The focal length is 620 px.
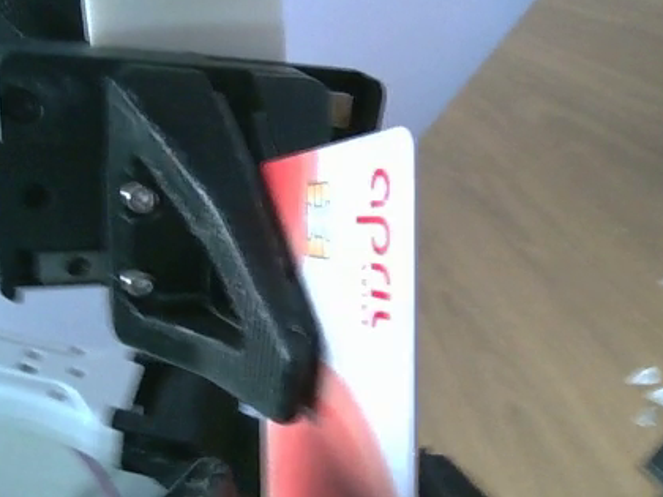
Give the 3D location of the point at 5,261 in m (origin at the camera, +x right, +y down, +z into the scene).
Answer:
(-0.081, 0.003, 0.151)

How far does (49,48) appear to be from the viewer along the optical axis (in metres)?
0.132

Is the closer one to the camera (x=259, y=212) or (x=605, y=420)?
(x=259, y=212)

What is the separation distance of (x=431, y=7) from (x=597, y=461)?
0.470m

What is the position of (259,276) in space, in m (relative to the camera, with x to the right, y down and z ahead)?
(-0.011, 0.005, 0.096)

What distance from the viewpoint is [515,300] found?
1.265 ft

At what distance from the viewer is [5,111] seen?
13.0 cm

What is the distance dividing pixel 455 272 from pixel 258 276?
0.371 metres

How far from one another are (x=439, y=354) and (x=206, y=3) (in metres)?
0.317

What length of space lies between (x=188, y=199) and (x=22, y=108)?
0.162 ft

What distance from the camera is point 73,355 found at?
39.2cm

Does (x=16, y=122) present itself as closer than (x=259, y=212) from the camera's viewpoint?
No

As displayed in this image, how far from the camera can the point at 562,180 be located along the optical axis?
1.345 feet

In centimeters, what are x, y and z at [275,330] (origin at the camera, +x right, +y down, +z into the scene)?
(-0.8, 1.2, 9.1)

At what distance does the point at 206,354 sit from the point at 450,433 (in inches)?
11.24

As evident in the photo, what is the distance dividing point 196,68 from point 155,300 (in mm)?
51

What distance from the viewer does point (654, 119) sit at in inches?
14.68

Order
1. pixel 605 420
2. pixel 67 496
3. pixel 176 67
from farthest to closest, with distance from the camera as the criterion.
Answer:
1. pixel 67 496
2. pixel 605 420
3. pixel 176 67

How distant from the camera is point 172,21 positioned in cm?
14.4

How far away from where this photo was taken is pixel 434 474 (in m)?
0.084

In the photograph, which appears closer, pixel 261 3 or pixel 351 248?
pixel 351 248

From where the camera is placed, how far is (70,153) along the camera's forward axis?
5.52 inches

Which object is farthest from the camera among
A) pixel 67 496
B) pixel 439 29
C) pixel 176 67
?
pixel 67 496
